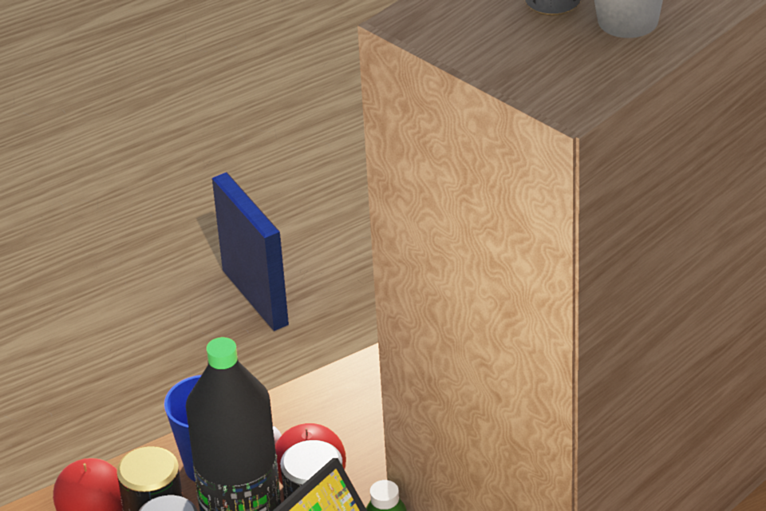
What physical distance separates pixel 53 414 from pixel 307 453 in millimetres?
1675

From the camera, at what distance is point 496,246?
2.38 metres

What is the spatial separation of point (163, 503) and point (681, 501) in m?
0.55

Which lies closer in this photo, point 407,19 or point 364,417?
point 407,19

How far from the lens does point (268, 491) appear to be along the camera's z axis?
267.8 cm

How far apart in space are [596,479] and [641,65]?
18.00 inches

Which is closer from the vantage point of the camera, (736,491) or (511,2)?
(511,2)

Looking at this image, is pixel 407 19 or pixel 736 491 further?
pixel 736 491

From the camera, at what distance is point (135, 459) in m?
2.73

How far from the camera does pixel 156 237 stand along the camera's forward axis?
4671 millimetres

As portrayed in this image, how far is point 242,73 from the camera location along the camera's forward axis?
16.535ft

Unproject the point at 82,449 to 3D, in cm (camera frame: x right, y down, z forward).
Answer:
(-50.3, 32.6, 426.1)

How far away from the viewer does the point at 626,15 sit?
2308mm

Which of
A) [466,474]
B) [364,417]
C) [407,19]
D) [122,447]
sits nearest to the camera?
[407,19]

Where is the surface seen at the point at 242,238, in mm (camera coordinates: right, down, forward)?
(-245, -30, 4421)

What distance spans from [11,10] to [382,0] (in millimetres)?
766

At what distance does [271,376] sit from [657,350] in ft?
6.33

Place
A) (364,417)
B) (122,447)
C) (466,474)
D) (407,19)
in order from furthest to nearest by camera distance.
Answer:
1. (122,447)
2. (364,417)
3. (466,474)
4. (407,19)

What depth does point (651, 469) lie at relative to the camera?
2609 millimetres

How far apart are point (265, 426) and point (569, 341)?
0.39 metres

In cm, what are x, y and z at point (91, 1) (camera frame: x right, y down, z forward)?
(-60.2, -52.3, 525.2)

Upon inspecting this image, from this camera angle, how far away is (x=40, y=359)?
443.5 centimetres

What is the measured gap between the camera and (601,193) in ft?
7.51
